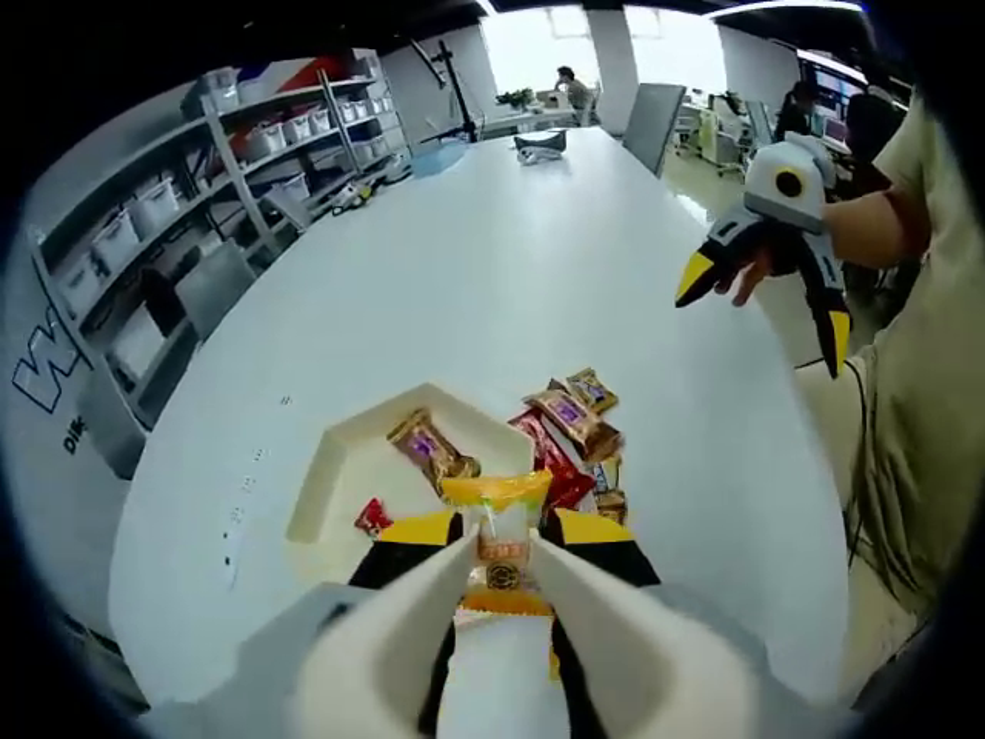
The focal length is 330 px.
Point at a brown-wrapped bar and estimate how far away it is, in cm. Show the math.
Position in the image: (433, 450)
Edges: (419, 467), (449, 440)
Apparent span = √((449 - 419)² + (467 - 440)²) = 40 px
True span ≈ 3.2 cm
Distance = focal length × true span / apparent span = 330 × 3.2 / 40 = 26.4 cm
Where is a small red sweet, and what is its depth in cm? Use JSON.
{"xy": [371, 514], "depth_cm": 22.1}
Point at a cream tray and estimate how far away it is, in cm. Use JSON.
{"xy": [331, 462], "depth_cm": 26.0}
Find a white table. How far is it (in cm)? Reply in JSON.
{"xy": [462, 262], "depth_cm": 47.8}
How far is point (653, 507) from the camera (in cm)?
19.6
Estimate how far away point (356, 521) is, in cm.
22.1
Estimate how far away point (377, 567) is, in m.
0.069
